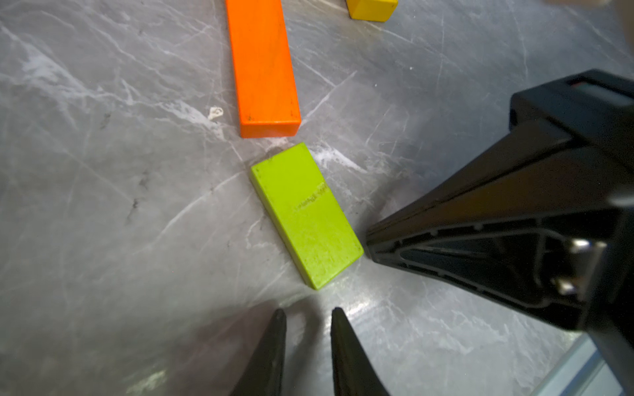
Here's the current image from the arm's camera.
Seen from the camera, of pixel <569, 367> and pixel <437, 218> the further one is pixel <569, 367>.
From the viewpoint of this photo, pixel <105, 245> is 8.7cm away.
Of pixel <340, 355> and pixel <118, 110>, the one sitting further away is pixel <118, 110>.
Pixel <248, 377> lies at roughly 6.1cm from the camera.
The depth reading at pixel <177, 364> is 8.6cm.
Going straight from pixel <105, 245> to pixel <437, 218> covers 13.2cm.
